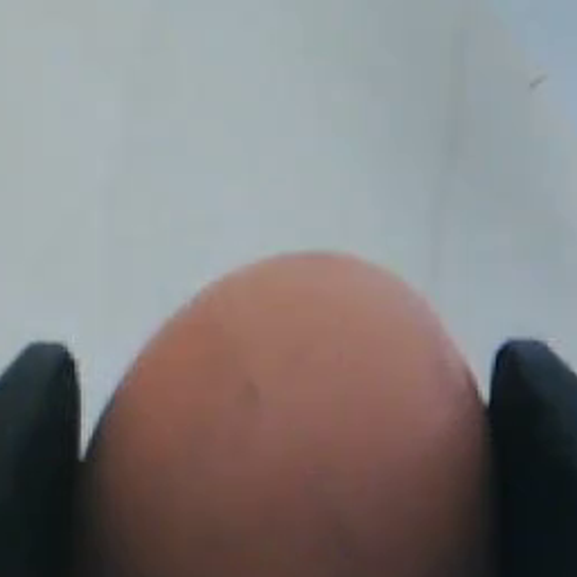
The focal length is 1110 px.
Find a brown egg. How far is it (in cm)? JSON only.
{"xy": [282, 557], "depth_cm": 9.2}
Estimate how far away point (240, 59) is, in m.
0.47
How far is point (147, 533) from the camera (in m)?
0.10
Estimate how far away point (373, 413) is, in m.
0.10
